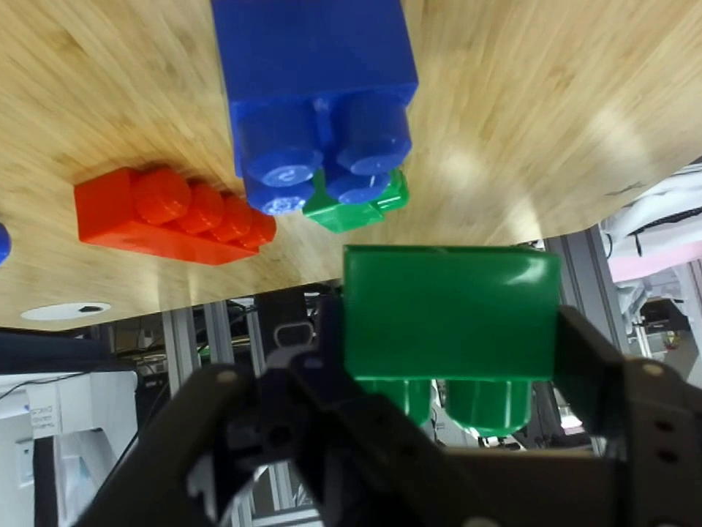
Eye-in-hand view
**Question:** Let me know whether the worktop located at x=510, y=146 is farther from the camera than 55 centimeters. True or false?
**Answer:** False

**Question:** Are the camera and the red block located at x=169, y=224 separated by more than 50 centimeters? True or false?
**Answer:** False

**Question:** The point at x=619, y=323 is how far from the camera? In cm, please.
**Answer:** The camera is 77.7 centimeters from the point at x=619, y=323.

